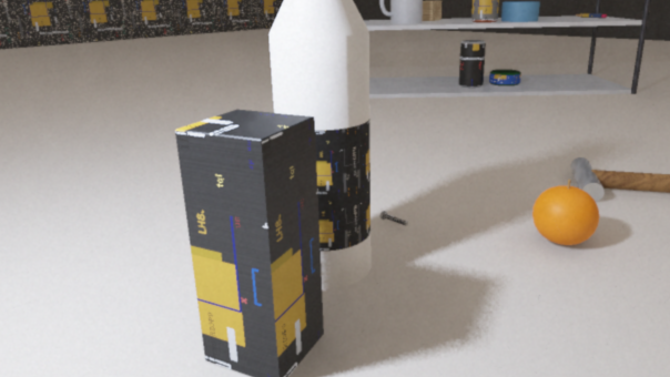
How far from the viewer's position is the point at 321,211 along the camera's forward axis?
1.533 ft

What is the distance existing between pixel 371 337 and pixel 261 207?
164mm

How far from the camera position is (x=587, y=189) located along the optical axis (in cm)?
66.3

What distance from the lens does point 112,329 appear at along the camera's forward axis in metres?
0.449

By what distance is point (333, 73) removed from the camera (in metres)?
0.425

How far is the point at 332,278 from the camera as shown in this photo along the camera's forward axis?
1.616ft

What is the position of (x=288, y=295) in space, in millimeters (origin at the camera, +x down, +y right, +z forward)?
(75, -32, 370)

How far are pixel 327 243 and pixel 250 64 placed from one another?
1657 millimetres

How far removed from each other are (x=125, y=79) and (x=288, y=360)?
159.5cm

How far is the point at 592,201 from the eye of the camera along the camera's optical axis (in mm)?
539

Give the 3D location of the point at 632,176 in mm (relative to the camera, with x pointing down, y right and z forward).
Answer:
(-16, 400, 686)

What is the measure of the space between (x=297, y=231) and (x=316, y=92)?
126 millimetres

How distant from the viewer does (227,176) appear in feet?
1.094

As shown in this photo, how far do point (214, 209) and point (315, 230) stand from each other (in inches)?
3.17

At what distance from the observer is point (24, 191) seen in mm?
768

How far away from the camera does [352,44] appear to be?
1.391 feet

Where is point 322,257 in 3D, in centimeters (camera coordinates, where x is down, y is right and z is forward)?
(6.4, -1.2, 48.4)
